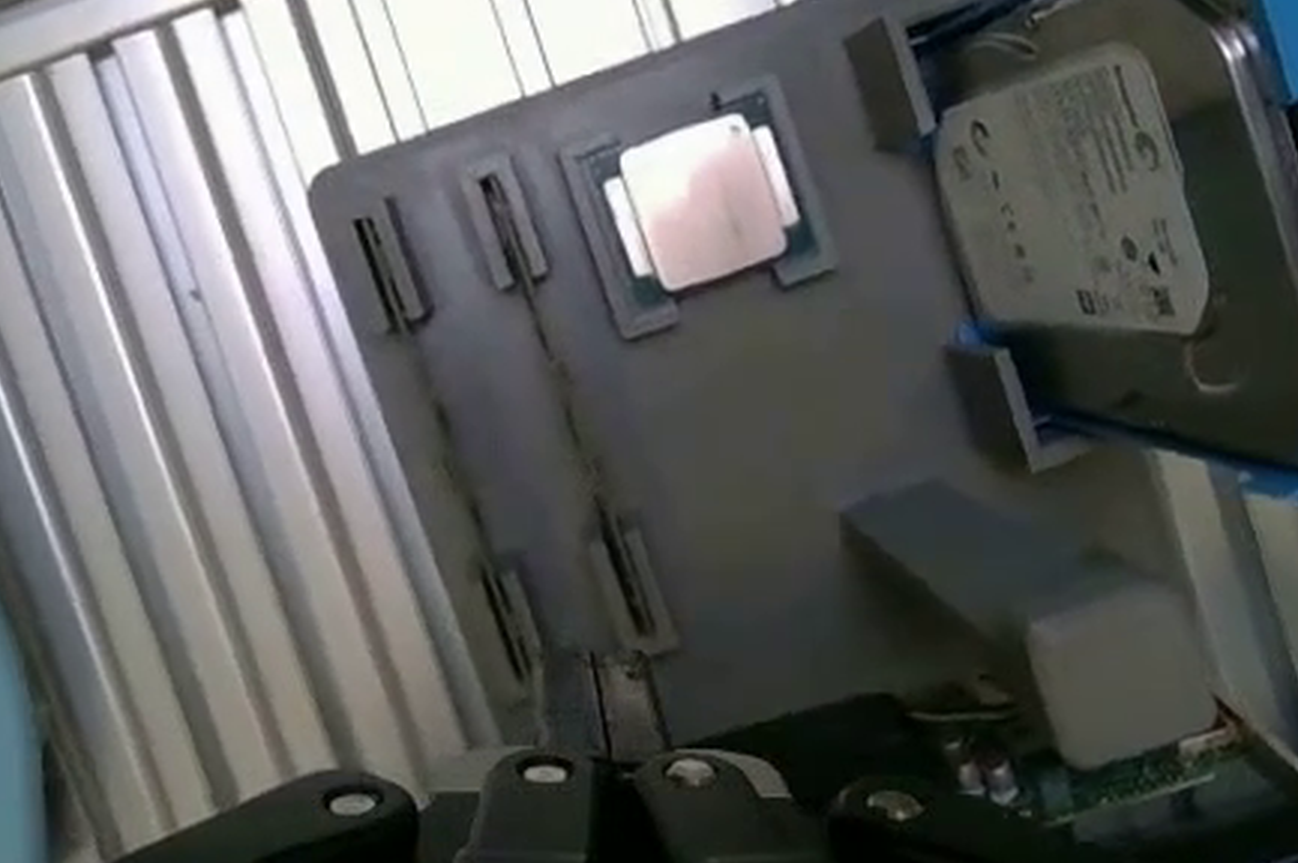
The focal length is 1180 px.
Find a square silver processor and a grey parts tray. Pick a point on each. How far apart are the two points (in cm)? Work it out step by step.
Square silver processor: pixel (699, 202), depth ≈ 32.8 cm
Grey parts tray: pixel (640, 456), depth ≈ 34.6 cm
Gap across the image ≈ 7.4 cm
Depth gap = 34.6 - 32.8 = 1.8 cm
Total distance = √(gap across the image² + depth gap²) = √(7.4² + 1.8²) = 7.6 cm
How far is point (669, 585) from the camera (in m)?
0.348
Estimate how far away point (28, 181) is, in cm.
35.2
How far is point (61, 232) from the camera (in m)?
0.353
